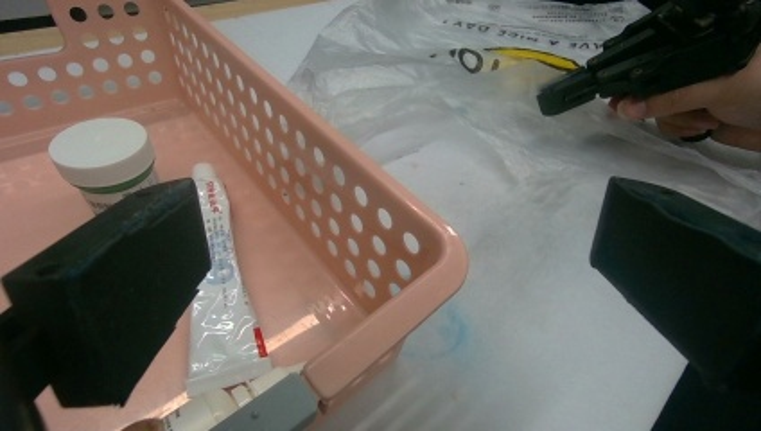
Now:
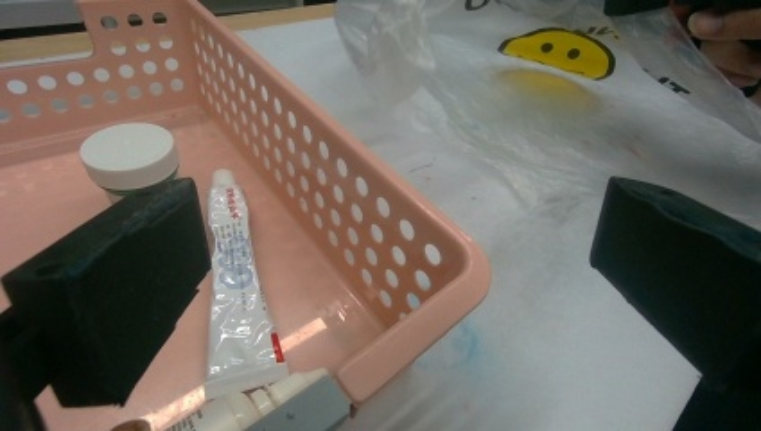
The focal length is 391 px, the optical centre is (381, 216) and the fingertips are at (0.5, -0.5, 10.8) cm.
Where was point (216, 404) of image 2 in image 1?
[194, 403]
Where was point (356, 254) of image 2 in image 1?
[338, 244]
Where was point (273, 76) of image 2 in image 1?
[248, 66]
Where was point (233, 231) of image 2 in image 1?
[213, 226]
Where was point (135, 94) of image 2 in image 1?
[112, 88]
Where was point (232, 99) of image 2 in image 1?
[210, 91]
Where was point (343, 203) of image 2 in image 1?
[323, 193]
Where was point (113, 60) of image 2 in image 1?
[86, 53]
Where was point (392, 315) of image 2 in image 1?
[375, 305]
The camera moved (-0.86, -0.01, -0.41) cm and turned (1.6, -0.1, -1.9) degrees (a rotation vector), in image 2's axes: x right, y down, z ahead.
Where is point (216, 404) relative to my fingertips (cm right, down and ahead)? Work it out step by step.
Match in image 1: (194, 403)
Lens distortion: small
With the camera's turn undone = (194, 403) rotated by (-1.6, 0.1, 1.9) degrees = (186, 410)
Parallax in x = 186 − 216 = -30 px
Pixels from centre = 186 − 381 = -195 px
Depth = (focal length × move right − pixels from centre × move ahead) ÷ parallax = (391 × (-0.86) − (-195) × (-0.41)) ÷ (-30) = (-336.26 − 79.95) ÷ (-30) = -416.21 ÷ (-30) = 13.9 cm
Right of the camera = (x − centre x) × depth ÷ focal length = (216 − 381) × 13.9 ÷ 391 = -5.9 cm
Down from the camera = (y − centre y) × depth ÷ focal length = (404 − 216) × 13.9 ÷ 391 = 6.7 cm
Offset = (right, down, depth) − fingertips = (-5.9, 6.7, 13.9) − (0.5, -0.5, 10.8) = (-6.4, 7.2, 3.1) cm
Is that point where the fingertips would close? no
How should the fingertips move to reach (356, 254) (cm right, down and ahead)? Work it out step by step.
Match in image 1: (338, 244)
Lens distortion: small
With the camera's turn undone = (338, 244) rotated by (-1.6, 0.1, 1.9) degrees = (338, 254)
Parallax in x = 338 − 356 = -18 px
Pixels from centre = 338 − 381 = -43 px
Depth = (focal length × move right − pixels from centre × move ahead) ÷ parallax = (391 × (-0.86) − (-43) × (-0.41)) ÷ (-18) = (-336.26 − 17.63) ÷ (-18) = -353.89 ÷ (-18) = 19.7 cm
Right of the camera = (x − centre x) × depth ÷ focal length = (356 − 381) × 19.7 ÷ 391 = -1.3 cm
Down from the camera = (y − centre y) × depth ÷ focal length = (254 − 216) × 19.7 ÷ 391 = 1.9 cm
Offset = (right, down, depth) − fingertips = (-1.3, 1.9, 19.7) − (0.5, -0.5, 10.8) = (-1.8, 2.4, 8.9) cm
Is that point where the fingertips would close? no
